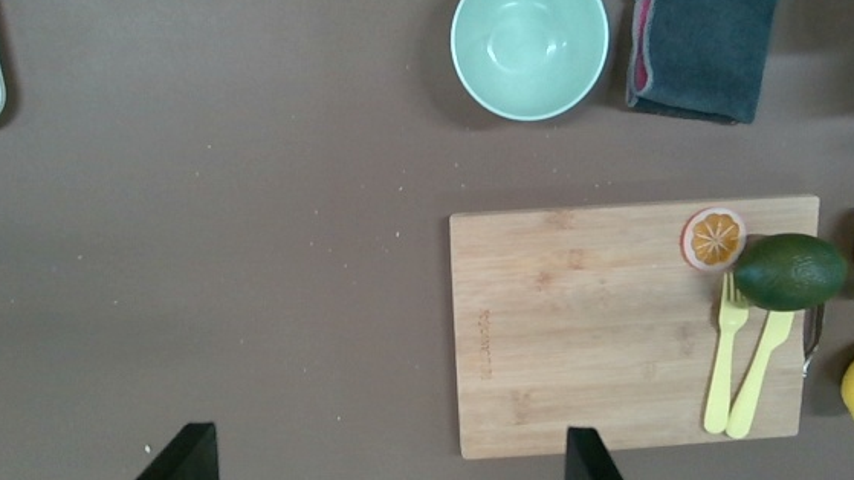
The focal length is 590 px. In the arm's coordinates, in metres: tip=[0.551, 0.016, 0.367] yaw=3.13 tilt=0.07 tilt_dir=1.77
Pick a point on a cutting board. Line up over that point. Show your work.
Cutting board: at (587, 321)
Where the gripper would land: (413, 215)
Gap right in the image ≈ 0.156 m
Gap up in the image ≈ -0.098 m
Image right, in the arm's axes = (cos(yaw), sin(yaw)) = (cos(3.13), sin(3.13)) = (-1.000, 0.012)
Image up, in the arm's axes = (-sin(yaw), cos(yaw)) = (-0.012, -1.000)
Move = gap right × image right + gap up × image up = 0.156 × (-1.000, 0.012) + (-0.098) × (-0.012, -1.000) = (-0.155, 0.100) m
Target = tip + move = (0.551, 0.016) + (-0.155, 0.100) = (0.396, 0.116) m
Length of the move = √((-0.155)² + 0.100²) = 0.184 m
Lined up to begin with (within 0.02 m)? 0.184 ≥ 0.02, so no
